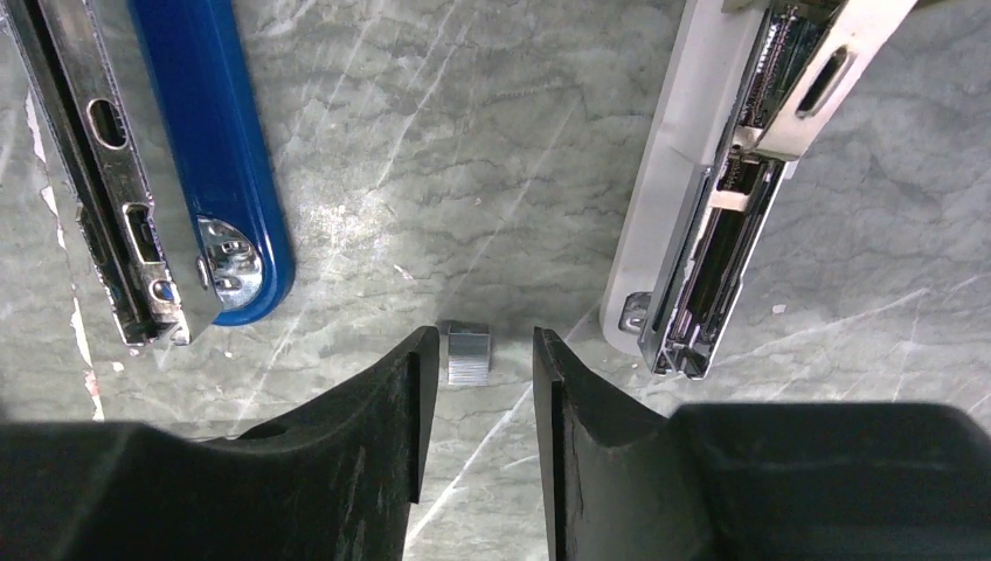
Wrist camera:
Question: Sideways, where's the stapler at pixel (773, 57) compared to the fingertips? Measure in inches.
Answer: 2.2 inches right

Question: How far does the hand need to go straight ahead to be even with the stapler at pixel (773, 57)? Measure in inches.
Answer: 0.4 inches

